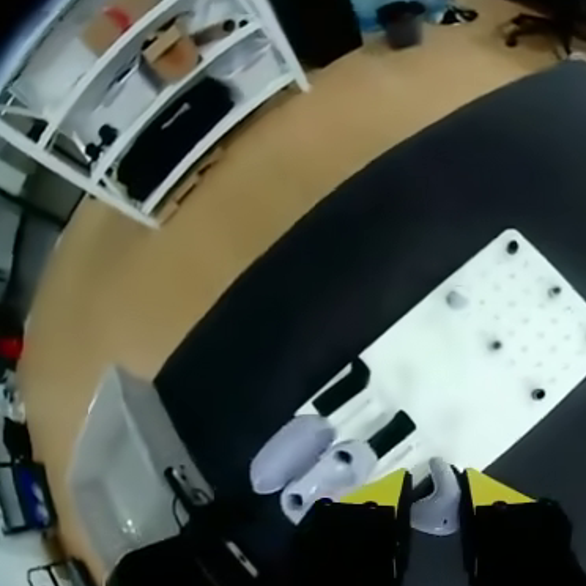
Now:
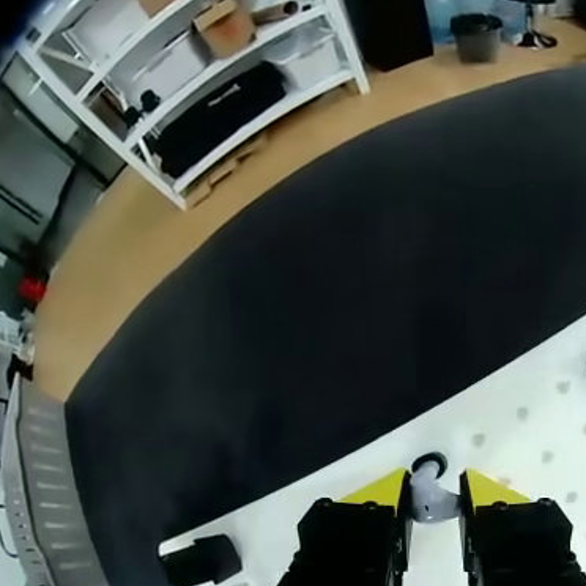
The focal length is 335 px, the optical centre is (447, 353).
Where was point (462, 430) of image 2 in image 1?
[460, 284]
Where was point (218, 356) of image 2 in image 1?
[327, 285]
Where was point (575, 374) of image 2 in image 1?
[501, 256]
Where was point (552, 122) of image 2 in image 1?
[477, 140]
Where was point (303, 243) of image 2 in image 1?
[364, 222]
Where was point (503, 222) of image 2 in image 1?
[460, 200]
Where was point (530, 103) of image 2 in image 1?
[464, 129]
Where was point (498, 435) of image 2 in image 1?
[475, 283]
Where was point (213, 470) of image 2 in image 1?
[335, 343]
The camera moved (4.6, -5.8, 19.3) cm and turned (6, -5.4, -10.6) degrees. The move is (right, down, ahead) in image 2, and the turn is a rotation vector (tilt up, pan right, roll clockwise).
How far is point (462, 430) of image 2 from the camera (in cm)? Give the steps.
In image 1: (460, 284)
Lens distortion: small
With the camera's turn undone = (460, 284) rotated by (-6, 5.4, 10.6) degrees = (500, 326)
Shift in y = 326 - 430 = -104 px
Pixels from centre = 326 - 353 = -27 px
Depth = (focal length × move down - pixels from centre × move ahead) / shift = (335 × (-5.8) - (-27) × 19.3) / (-104) = (-1943 - (-521.1)) / (-104) = -1421.9 / (-104) = 13.7 cm
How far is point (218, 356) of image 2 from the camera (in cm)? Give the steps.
In image 1: (327, 285)
Lens distortion: too large to triangulate
Estimated depth ≈ 15.6 cm
